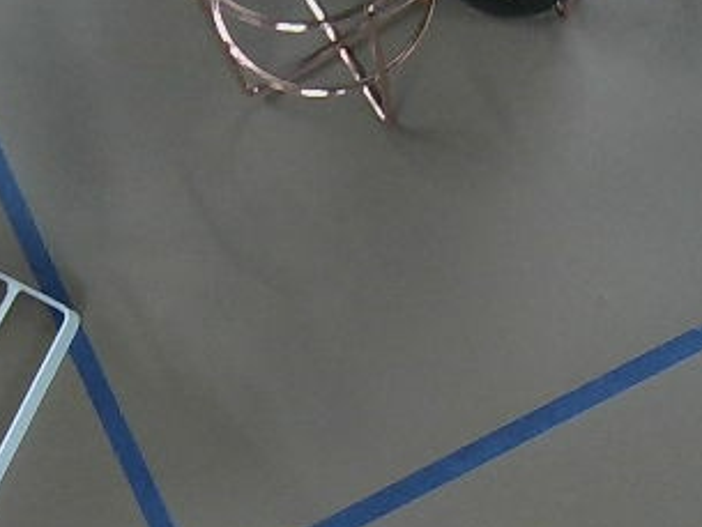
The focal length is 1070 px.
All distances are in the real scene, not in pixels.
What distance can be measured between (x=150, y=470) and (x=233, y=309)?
0.075m

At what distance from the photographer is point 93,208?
0.467 m

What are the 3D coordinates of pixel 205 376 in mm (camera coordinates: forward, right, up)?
(449, -61, -47)

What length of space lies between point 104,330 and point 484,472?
17.0cm

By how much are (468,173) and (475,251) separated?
0.111 feet

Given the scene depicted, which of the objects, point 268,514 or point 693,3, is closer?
point 268,514

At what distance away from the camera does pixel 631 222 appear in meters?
0.447

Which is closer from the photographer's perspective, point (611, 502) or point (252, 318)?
point (611, 502)

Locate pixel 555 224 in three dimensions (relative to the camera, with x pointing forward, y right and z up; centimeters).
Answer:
(44.9, 8.6, 1.6)

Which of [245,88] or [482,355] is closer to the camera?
[482,355]

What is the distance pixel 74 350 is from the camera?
0.455m

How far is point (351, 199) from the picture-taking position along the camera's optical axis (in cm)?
45.8

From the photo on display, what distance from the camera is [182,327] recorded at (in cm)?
45.3

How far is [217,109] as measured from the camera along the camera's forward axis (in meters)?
0.471

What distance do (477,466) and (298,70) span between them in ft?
0.609

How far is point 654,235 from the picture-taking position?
445mm

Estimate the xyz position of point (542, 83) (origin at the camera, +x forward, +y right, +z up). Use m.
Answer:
(0.461, 0.082, 0.076)

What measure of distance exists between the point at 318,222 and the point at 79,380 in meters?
0.121

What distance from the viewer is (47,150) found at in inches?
18.66

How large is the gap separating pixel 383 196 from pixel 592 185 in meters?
0.088

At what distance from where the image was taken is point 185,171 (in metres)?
0.467
